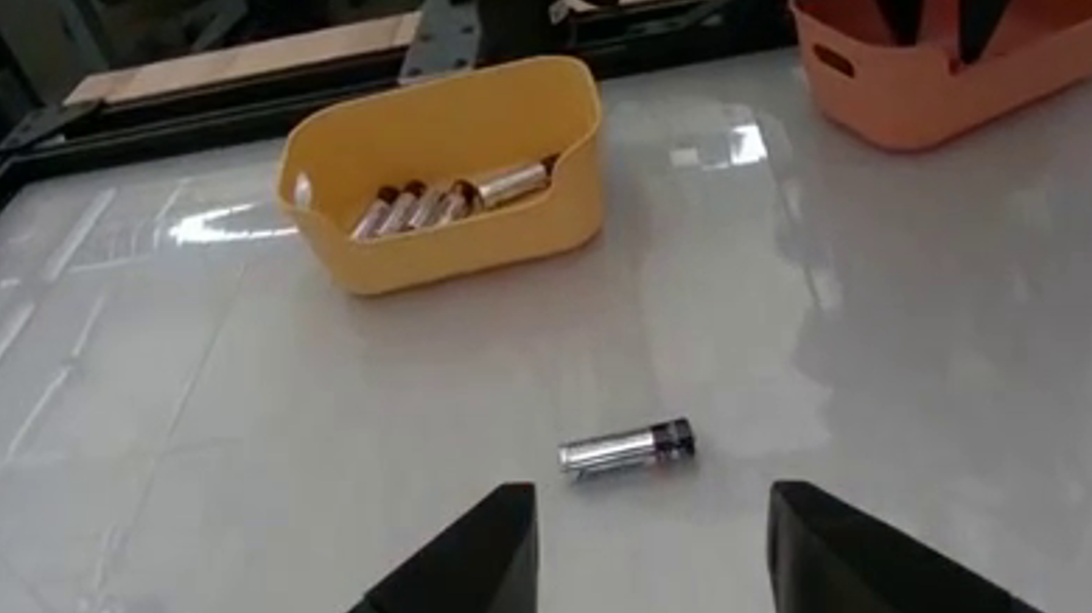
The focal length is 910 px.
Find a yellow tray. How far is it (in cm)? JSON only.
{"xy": [455, 130], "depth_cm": 47.2}
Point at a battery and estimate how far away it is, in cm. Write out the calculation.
Pixel: (659, 443)
Endpoints: (561, 464), (692, 437)
Size in the image = √((692 − 561)² + (464 − 437)²) = 134 px
True size ≈ 4.8 cm
Distance from the camera = focal length × true size / size in the image = 910 × 4.8 / 134 = 32.6 cm
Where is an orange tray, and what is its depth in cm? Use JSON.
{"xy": [903, 93], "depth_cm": 41.4}
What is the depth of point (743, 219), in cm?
43.1
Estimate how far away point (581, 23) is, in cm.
59.0
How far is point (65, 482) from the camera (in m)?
0.389
